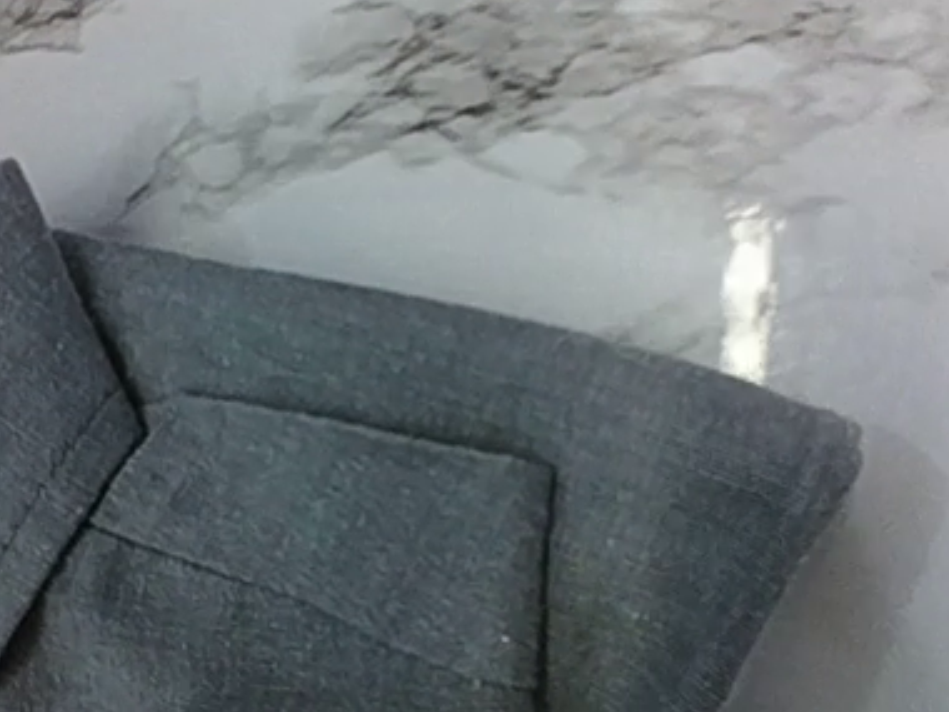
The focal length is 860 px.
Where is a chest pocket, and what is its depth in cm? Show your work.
Position in the image: (405, 538)
Edges: (312, 611), (350, 425)
Span in pixels = √((350 − 312)² + (611 − 425)²) = 190 px
Real span ≈ 2.4 cm
Depth = focal length × real span ÷ span in pixels = 860 × 2.4 ÷ 190 = 10.9 cm
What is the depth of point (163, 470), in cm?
11.8
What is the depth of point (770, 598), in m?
0.083
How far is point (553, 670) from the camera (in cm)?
9.2
